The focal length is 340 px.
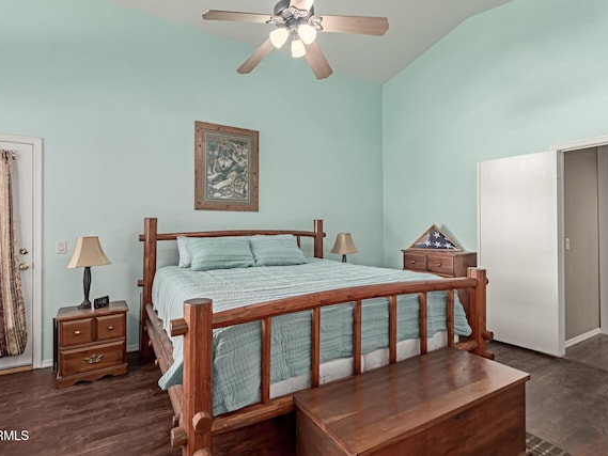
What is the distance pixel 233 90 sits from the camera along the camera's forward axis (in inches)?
151

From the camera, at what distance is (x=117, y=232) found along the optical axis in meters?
3.21

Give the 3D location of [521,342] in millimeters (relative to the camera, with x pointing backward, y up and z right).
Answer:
(-3444, -1136, 2163)

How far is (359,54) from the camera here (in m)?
4.39

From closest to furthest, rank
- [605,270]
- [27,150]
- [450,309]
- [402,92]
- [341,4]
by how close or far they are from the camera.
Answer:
[450,309] < [27,150] < [341,4] < [605,270] < [402,92]

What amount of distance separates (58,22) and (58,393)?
3089 mm

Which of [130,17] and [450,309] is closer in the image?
[450,309]

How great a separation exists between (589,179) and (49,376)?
563 cm

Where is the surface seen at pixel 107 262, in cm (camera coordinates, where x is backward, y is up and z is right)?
(-279, -28, -164)

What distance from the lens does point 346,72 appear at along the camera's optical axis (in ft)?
15.4

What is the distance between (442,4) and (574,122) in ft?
5.93

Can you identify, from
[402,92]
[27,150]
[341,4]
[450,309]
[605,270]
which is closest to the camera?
[450,309]

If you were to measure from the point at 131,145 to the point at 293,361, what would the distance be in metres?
2.73

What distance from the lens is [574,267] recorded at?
370cm

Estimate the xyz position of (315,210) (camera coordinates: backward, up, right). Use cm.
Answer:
(-449, 23, 15)

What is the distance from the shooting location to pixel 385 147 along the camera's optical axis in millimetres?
5153

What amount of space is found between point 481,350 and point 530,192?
186 cm

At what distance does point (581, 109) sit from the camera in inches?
125

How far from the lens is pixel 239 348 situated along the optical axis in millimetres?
1497

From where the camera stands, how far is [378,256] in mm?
5131

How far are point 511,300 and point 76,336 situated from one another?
4.00 m

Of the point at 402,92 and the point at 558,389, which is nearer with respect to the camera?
the point at 558,389

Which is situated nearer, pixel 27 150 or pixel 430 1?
pixel 27 150
